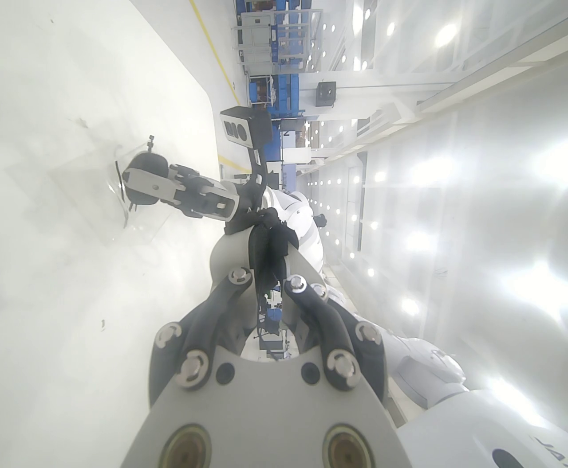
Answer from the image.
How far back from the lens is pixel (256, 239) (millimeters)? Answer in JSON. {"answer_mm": 115}
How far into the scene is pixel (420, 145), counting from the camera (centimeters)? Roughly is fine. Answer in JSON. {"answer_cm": 527}
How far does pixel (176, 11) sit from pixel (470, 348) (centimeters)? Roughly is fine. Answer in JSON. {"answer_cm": 729}
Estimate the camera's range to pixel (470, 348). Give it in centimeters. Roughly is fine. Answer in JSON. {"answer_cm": 432}
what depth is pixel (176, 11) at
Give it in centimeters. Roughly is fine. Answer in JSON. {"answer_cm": 173}
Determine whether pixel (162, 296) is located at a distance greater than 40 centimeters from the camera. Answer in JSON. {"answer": false}
